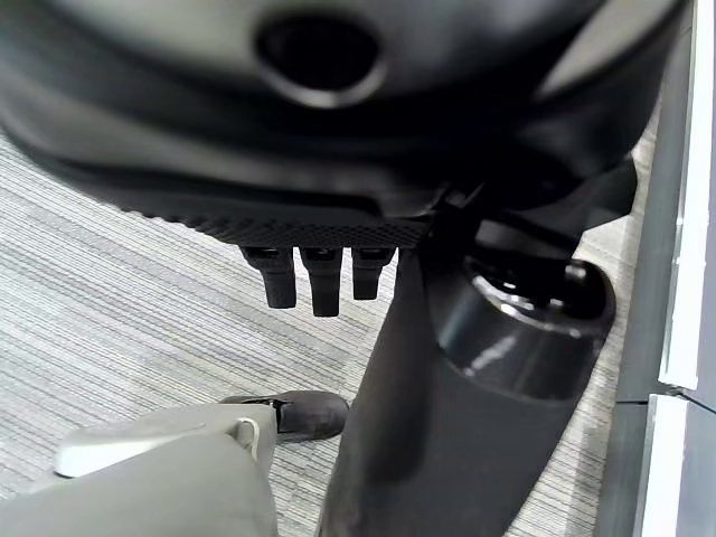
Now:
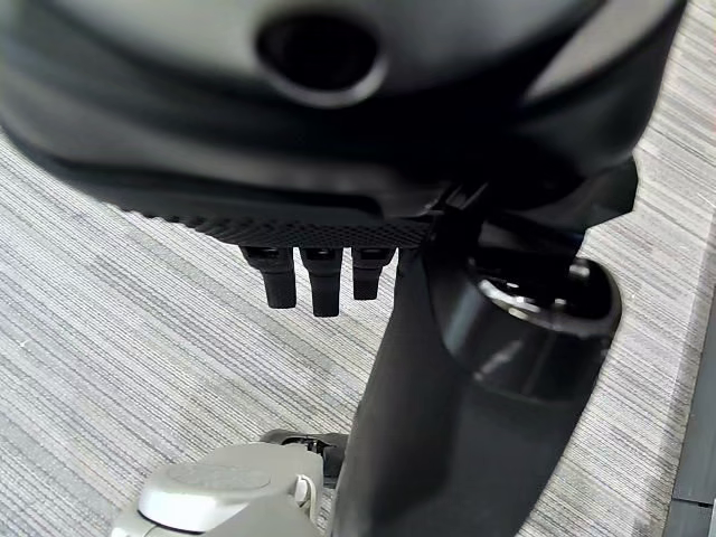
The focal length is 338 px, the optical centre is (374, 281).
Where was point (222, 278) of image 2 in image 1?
[146, 251]
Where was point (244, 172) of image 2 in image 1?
on the gripper
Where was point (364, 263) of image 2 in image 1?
on the gripper
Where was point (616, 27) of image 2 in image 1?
on the gripper
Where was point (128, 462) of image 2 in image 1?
hidden
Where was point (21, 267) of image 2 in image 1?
out of view
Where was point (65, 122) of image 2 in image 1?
on the gripper
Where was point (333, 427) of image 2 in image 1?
[290, 386]
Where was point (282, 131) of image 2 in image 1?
on the gripper
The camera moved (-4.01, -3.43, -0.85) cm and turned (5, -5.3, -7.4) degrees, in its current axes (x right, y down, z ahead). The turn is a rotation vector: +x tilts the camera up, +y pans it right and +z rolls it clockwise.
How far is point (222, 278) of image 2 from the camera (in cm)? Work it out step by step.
Same point in image 1: (146, 251)
Lens distortion: small
Without the rotation = (146, 251) rotated by (-5, 5.3, 7.4) degrees = (194, 256)
Disparity in x = 194 - 222 = -28 px
Pixels from centre = 194 - 374 = -180 px
Depth = (focal length · move right - pixels from centre · move ahead) / disparity = (338 · (-4.01) - (-180) · (-0.85)) / (-28) = (-1355.38 - 153) / (-28) = -1508.38 / (-28) = 53.9 cm
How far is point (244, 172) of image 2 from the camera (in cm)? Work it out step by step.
Same point in image 1: it moves with the camera, so can't triangulate
Depth ≈ 5.5 cm
